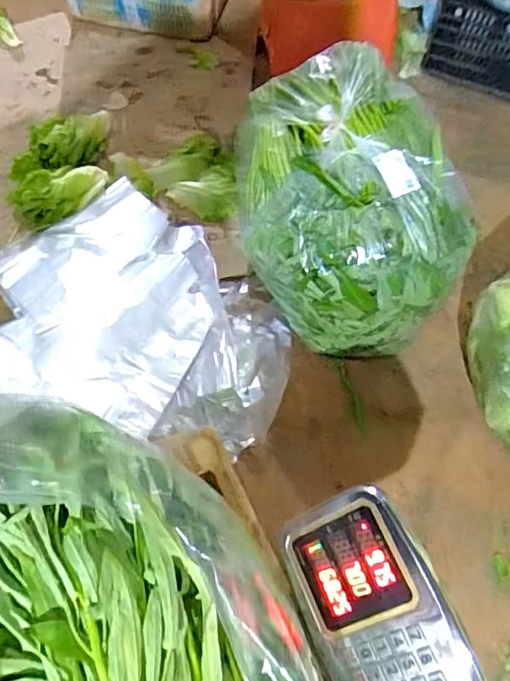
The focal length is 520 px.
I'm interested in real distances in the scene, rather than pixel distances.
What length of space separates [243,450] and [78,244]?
0.557 meters

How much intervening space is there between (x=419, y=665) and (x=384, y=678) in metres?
0.041

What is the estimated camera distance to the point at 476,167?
157.8 centimetres

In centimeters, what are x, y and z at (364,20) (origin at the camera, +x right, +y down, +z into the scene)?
(27.4, -80.2, 130.7)

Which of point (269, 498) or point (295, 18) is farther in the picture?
point (295, 18)

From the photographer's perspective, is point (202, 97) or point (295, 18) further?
point (202, 97)

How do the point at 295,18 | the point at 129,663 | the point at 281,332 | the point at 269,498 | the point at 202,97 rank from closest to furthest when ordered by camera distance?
the point at 129,663
the point at 269,498
the point at 281,332
the point at 295,18
the point at 202,97

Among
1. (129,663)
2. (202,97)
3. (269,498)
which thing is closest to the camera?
(129,663)

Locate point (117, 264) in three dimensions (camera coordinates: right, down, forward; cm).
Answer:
(-29.2, -16.1, 110.6)

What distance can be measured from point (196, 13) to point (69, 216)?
0.745 metres

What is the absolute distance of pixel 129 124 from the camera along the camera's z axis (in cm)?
130.5

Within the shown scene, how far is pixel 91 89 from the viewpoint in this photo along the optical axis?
133.0cm

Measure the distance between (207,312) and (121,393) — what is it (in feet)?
0.771

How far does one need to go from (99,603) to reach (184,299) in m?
0.693

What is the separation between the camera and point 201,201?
3.905ft

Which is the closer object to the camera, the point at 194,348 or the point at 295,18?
the point at 194,348

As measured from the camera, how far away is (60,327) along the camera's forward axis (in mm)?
1026

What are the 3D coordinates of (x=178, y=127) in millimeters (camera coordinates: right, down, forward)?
(-194, -542, 1326)

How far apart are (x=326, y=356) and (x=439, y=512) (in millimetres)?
349

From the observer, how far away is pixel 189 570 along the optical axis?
489 millimetres

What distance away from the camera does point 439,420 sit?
1088 millimetres

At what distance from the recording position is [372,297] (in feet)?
2.756

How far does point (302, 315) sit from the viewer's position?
92.0 centimetres
